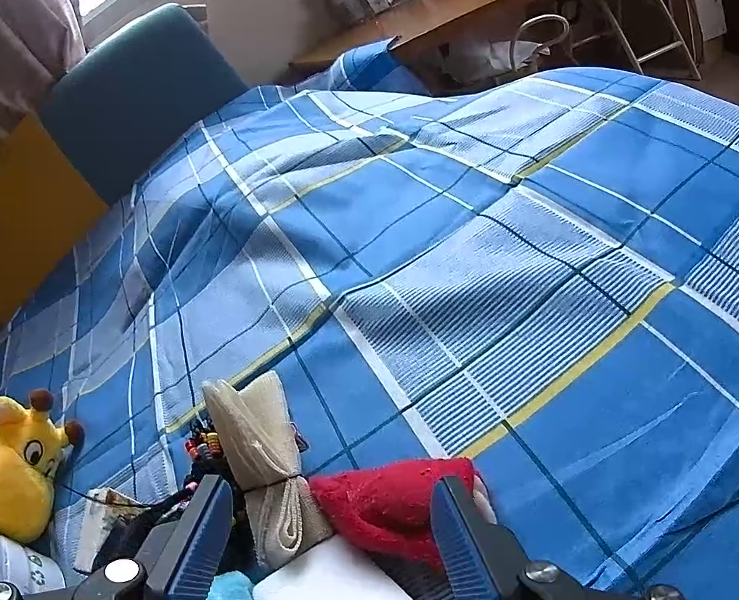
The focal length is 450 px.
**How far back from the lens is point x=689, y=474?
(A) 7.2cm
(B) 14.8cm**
(B) 14.8cm

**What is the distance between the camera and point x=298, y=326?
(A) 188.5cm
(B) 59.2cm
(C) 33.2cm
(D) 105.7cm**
(C) 33.2cm

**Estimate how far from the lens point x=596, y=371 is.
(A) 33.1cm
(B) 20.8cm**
(B) 20.8cm

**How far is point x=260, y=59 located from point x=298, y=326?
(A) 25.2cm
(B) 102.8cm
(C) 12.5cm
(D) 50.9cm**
(B) 102.8cm

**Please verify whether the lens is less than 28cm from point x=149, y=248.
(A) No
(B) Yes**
(A) No

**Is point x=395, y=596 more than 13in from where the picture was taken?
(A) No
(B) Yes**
(A) No

